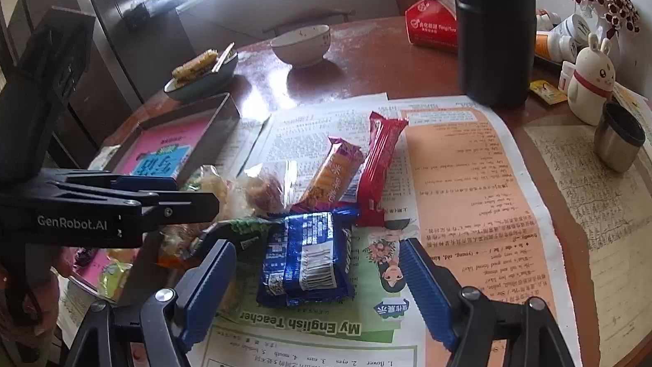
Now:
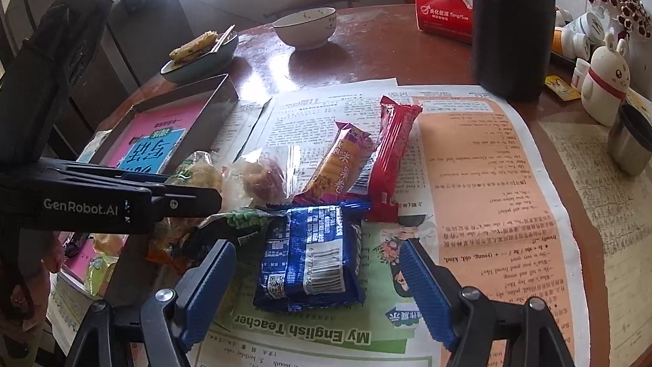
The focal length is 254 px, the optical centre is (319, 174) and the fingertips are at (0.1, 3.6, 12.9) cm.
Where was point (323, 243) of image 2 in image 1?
[316, 245]
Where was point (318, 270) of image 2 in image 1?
[312, 268]
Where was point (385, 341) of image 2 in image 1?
[373, 331]
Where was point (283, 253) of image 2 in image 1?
[282, 254]
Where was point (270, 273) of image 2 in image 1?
[271, 272]
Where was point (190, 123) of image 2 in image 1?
[195, 140]
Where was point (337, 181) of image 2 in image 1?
[329, 191]
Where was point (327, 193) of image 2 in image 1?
[321, 202]
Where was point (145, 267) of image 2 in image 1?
[156, 271]
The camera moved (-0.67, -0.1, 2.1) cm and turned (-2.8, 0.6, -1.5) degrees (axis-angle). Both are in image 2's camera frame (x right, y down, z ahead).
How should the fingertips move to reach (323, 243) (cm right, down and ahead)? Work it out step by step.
Match in image 1: (316, 245)
Lens distortion: small
Without the rotation = (316, 245) rotated by (2.8, -0.6, 1.5) degrees = (312, 232)
Disparity in x = 312 - 323 = -11 px
Pixels from centre = 312 - 319 = -7 px
Depth = (focal length × move right - pixels from centre × move ahead) / disparity = (254 × (-0.67) - (-7) × 2.1) / (-11) = (-170.18 - (-14.7)) / (-11) = -155.48 / (-11) = 14.1 cm
Right of the camera ≈ 0.2 cm
Down from the camera ≈ 4.0 cm
From the fingertips = (right, down, depth) - fingertips = (0.2, 4.0, 14.1) - (0.1, 3.6, 12.9) = (0.1, 0.4, 1.2) cm
Between the fingers? maybe
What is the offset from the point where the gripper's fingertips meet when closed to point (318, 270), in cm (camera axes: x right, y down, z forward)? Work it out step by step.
Match in image 1: (312, 268)
Lens distortion: small
Without the rotation = (312, 268) rotated by (2.8, -0.6, 1.5) degrees = (307, 254)
Disparity in y = 254 - 270 = -16 px
Pixels from centre = 254 - 174 = 80 px
Depth = (focal length × move down - pixels from centre × move ahead) / disparity = (254 × (-0.1) - 80 × 2.1) / (-16) = (-25.4 - 168) / (-16) = -193.4 / (-16) = 12.1 cm
Right of the camera ≈ -0.1 cm
Down from the camera ≈ 4.8 cm
From the fingertips = (right, down, depth) - fingertips = (-0.1, 4.8, 12.1) - (0.1, 3.6, 12.9) = (-0.2, 1.2, -0.8) cm
Between the fingers? yes
